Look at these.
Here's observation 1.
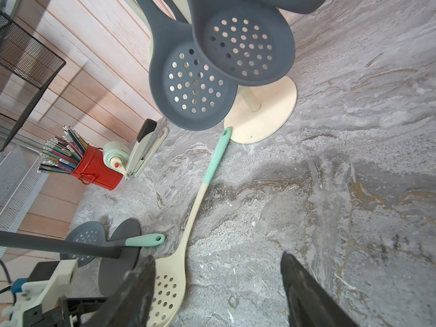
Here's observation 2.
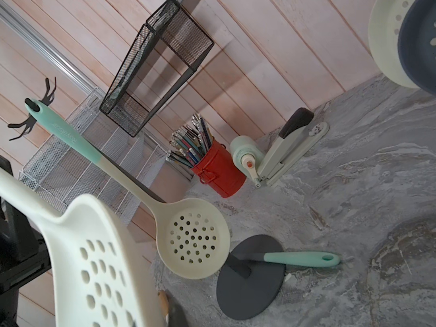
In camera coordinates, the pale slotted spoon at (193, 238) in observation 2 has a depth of 38 cm.
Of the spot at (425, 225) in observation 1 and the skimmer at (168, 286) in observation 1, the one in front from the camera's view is the spot at (425, 225) in observation 1.
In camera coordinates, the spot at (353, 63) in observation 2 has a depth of 60 cm.
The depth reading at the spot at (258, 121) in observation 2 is 77 cm.
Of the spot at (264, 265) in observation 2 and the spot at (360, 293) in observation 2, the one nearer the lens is the spot at (360, 293) in observation 2.
